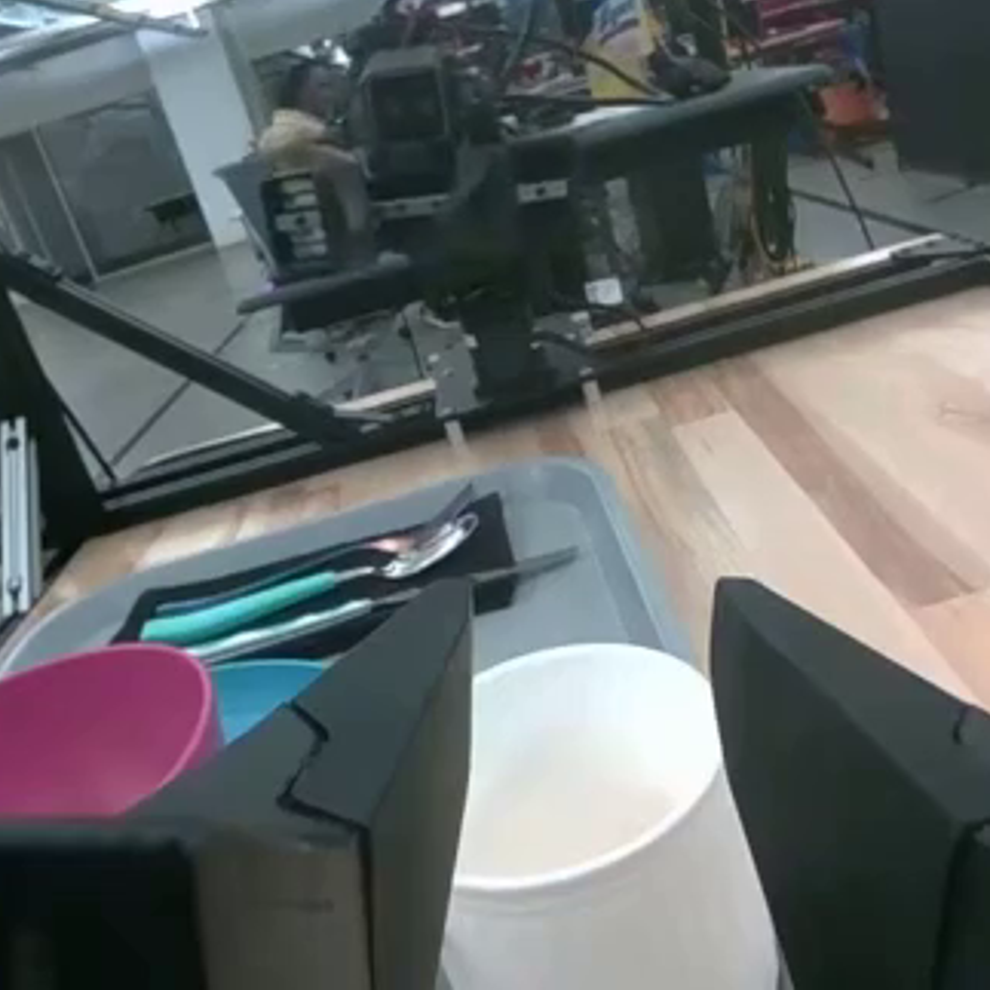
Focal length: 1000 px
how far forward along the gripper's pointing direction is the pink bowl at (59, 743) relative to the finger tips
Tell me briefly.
About 21.7 cm.
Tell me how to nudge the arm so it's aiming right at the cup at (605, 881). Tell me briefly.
Just 1.3 cm to the right and 10.7 cm down.
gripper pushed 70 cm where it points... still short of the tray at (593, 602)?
no
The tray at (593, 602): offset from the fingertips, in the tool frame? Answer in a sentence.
Shift 3.7 cm to the right, 18.7 cm down and 33.1 cm forward.
